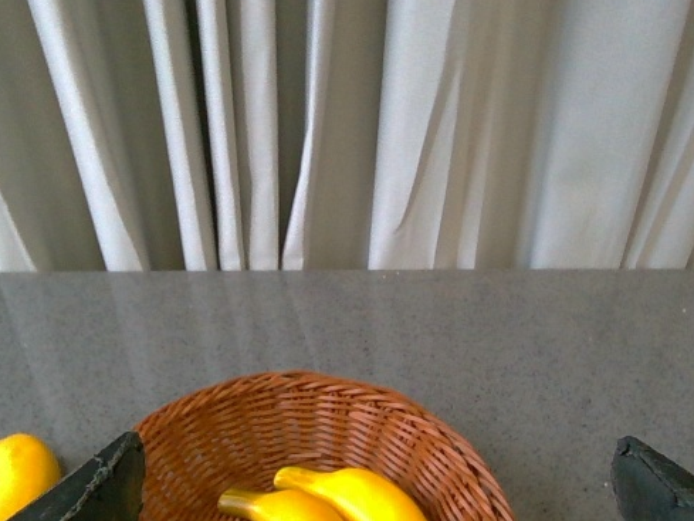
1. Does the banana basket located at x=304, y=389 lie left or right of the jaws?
Left
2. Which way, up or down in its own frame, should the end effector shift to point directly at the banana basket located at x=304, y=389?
Down
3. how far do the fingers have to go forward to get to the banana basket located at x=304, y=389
233 millimeters
